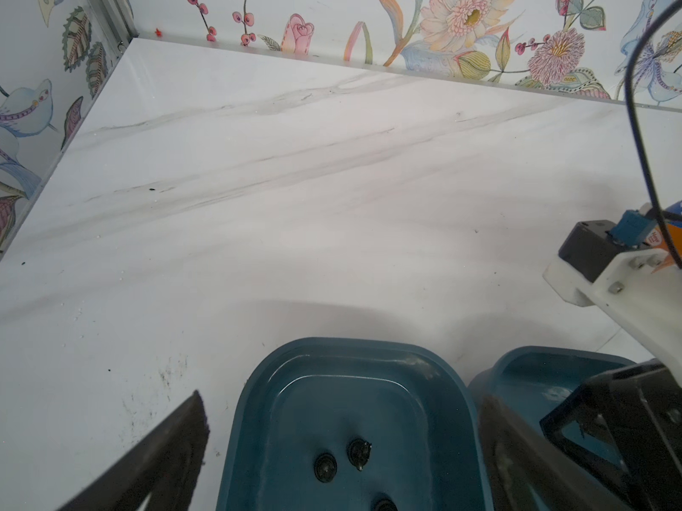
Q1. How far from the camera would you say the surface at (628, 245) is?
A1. ~6.7 inches.

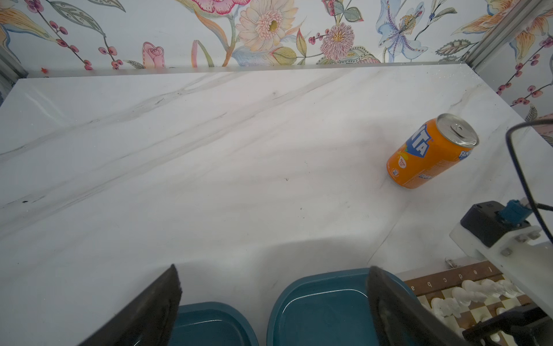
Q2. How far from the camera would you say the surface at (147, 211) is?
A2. ~11.2 inches.

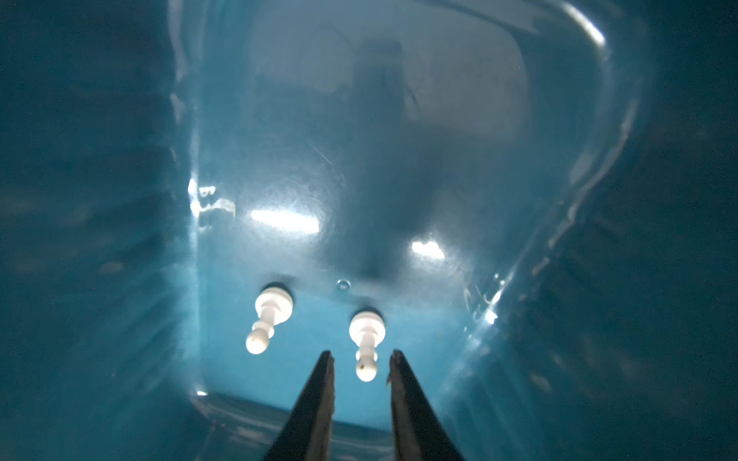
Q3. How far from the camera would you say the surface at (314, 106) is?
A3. ~3.3 inches.

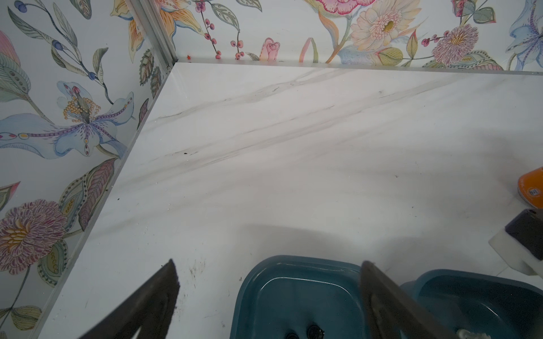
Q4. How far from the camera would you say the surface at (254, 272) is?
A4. ~8.1 inches.

